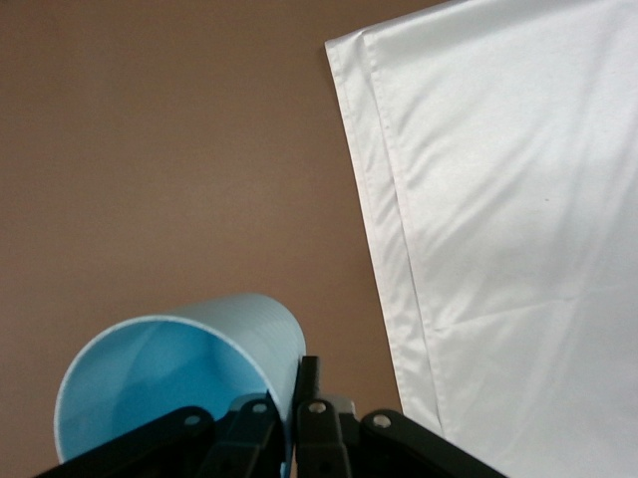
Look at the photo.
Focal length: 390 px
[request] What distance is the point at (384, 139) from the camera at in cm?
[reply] 43.7
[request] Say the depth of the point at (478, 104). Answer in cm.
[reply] 41.9
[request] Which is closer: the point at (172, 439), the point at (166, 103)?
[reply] point at (172, 439)
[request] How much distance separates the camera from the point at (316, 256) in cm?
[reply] 46.6
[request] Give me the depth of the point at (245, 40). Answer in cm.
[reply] 44.1
